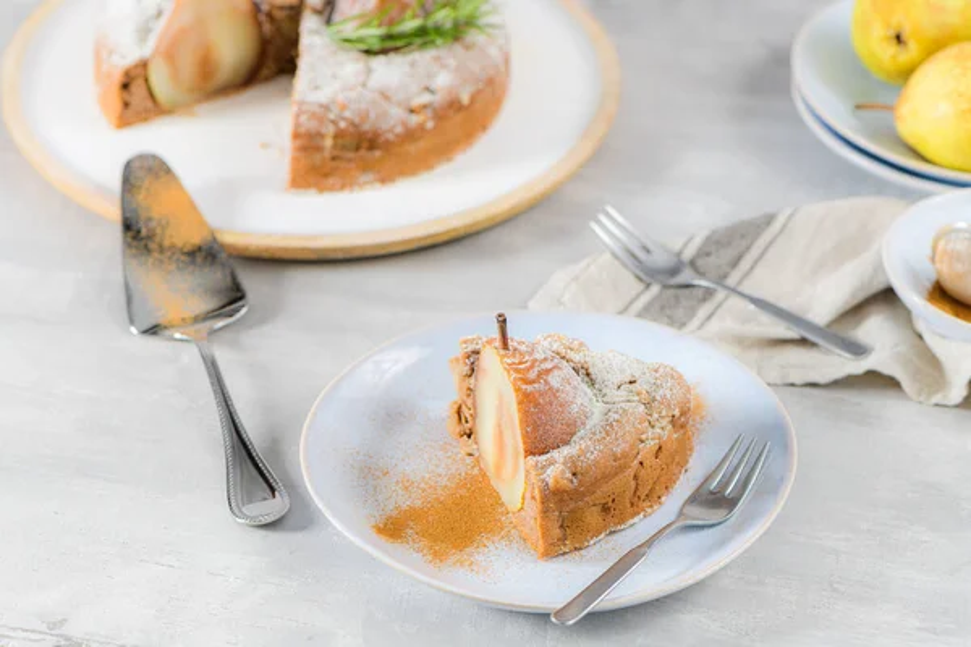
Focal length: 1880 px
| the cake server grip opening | 5.4 cm |
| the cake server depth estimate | 86.1 cm |
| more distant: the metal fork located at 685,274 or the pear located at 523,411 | the metal fork |
